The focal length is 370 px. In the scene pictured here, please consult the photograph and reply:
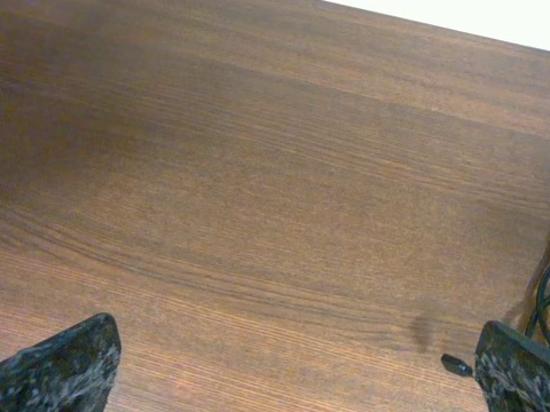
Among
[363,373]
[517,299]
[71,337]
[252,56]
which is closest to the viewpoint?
[71,337]

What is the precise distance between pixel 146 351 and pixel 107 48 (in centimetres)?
36.6

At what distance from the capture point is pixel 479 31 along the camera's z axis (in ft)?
1.557

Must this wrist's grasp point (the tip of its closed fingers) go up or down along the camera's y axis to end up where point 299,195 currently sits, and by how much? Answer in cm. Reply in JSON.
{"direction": "up", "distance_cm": 4.5}

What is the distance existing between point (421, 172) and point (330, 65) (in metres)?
0.177

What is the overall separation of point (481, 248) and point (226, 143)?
0.956ft

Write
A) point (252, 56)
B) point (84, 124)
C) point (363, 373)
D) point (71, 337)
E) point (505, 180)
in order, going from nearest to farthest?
point (71, 337) → point (363, 373) → point (505, 180) → point (84, 124) → point (252, 56)

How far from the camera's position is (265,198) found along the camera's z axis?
1.275 ft

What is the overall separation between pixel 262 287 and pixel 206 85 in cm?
25.2

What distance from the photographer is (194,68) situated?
46.1 cm

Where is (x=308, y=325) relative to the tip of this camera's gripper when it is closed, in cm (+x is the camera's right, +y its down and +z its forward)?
(2.4, 7.5, 24.1)

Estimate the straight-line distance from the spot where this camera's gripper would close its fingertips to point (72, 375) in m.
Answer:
0.051

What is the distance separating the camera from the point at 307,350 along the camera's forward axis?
12.88 inches

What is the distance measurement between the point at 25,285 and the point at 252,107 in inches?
11.31

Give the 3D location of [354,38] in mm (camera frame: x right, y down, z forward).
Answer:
(105, -219, 478)

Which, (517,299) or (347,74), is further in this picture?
(347,74)

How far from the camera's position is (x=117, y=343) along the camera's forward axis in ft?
0.320

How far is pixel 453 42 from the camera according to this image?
473 mm

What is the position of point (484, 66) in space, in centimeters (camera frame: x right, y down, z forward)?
(27.0, -18.0, 45.6)

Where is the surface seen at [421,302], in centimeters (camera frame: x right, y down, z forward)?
(13.8, 9.2, 34.1)

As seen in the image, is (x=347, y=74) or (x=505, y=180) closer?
(x=505, y=180)

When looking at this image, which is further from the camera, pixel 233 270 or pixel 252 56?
pixel 252 56

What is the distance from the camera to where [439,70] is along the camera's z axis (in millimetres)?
455

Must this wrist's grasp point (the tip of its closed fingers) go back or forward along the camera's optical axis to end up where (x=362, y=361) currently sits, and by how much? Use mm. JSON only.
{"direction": "forward", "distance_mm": 227}

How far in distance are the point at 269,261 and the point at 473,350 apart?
0.671ft

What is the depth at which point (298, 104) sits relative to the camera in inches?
17.17

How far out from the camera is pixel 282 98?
1.445ft
